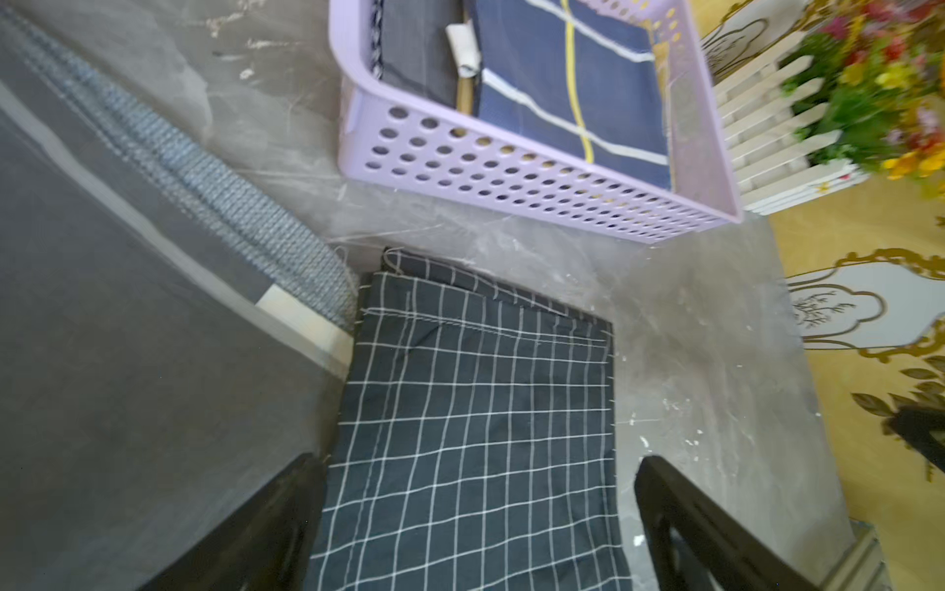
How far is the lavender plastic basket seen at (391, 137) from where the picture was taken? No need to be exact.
Roughly 16 centimetres.

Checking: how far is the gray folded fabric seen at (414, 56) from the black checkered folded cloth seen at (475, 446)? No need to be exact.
Roughly 24 centimetres.

